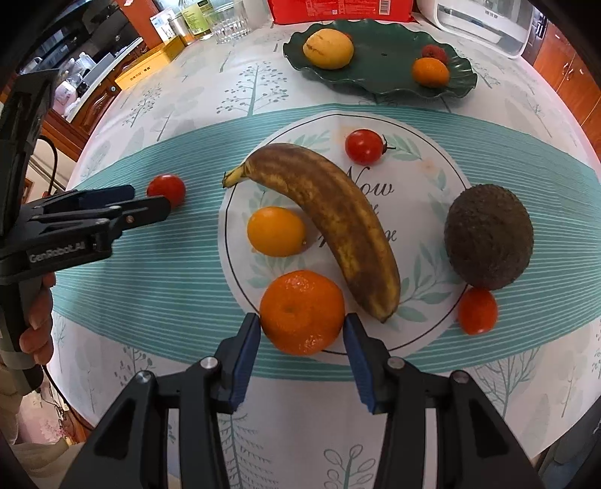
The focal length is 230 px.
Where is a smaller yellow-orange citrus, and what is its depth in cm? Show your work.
Pixel: (275, 231)
Edges: (247, 225), (307, 239)
Span in the image = √((307 - 247)² + (239 - 225)²) = 62 px
Actual span ≈ 3.8 cm
Distance from the camera = focal length · actual span / span in the image = 230 · 3.8 / 62 = 14.1 cm
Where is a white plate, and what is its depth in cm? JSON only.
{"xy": [425, 188], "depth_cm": 14.9}
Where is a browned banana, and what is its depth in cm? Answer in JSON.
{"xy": [334, 222], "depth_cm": 12.1}
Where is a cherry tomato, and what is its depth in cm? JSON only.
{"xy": [363, 146], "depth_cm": 14.3}
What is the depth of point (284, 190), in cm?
14.0
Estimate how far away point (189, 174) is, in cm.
18.8
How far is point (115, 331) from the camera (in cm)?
16.3
